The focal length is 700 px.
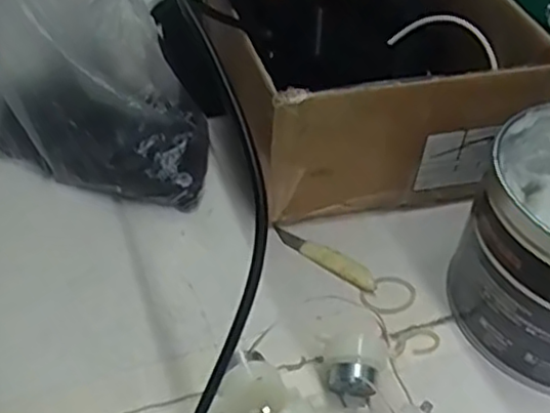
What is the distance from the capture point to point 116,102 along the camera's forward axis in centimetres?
43.9

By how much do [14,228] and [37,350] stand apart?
0.10m

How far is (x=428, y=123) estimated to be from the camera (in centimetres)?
42.0

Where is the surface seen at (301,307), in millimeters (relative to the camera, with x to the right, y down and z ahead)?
(15, 59, 409)

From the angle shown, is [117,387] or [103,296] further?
[103,296]

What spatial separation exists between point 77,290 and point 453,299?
0.725 feet

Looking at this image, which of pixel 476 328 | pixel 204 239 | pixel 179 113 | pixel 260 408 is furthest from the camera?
pixel 179 113

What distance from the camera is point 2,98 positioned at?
0.48 metres

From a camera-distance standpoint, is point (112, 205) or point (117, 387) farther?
point (112, 205)

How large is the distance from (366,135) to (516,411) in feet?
0.56

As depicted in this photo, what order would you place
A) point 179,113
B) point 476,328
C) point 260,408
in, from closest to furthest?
point 260,408 < point 476,328 < point 179,113

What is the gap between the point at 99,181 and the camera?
0.46m

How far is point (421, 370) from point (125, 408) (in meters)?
0.16

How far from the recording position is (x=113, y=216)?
1.472ft

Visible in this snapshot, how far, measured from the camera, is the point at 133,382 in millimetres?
368

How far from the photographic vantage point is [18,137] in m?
0.48

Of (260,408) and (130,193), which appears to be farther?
(130,193)

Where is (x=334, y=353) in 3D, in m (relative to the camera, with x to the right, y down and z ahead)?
(0.030, 0.075, 0.363)

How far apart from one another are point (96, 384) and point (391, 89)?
227mm

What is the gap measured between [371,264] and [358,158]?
6.5cm

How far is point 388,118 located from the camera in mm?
410

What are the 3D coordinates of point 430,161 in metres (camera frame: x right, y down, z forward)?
(0.098, -0.029, 0.443)

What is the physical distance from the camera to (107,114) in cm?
44.6
